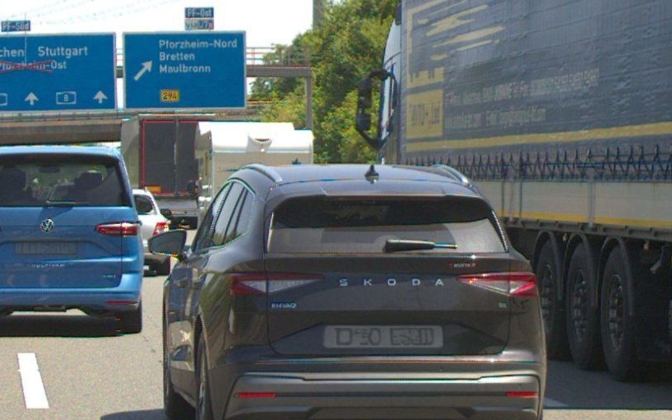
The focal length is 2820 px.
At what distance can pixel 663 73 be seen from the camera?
21.0 meters

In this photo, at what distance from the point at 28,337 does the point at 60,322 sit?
263cm

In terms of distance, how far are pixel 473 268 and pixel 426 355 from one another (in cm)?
50

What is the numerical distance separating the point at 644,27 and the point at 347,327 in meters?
8.19

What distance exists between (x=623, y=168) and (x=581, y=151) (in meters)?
1.59

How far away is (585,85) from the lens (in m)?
23.8

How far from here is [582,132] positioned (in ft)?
77.8

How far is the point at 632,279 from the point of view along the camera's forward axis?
21983 mm

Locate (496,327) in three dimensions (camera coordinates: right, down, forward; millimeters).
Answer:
(794, 576, 14043)

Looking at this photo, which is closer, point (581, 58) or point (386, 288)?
point (386, 288)

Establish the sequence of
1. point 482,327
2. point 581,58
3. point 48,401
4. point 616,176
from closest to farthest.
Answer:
point 482,327 → point 48,401 → point 616,176 → point 581,58

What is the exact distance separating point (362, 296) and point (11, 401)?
5698 mm

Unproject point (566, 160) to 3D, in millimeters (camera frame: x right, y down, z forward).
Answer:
(1977, -428, 24332)

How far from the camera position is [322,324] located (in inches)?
549

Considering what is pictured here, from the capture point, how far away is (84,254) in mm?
27111

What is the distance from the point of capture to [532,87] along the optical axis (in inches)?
1026

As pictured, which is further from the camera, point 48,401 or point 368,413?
point 48,401

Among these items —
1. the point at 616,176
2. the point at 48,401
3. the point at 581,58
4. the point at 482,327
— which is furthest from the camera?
the point at 581,58

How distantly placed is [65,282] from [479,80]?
4.80 metres

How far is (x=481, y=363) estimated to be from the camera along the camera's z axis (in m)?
14.0

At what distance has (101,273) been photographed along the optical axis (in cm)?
2713

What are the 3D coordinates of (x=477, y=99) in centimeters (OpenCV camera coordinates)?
(145, -113, 2897)

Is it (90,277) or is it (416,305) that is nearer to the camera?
(416,305)
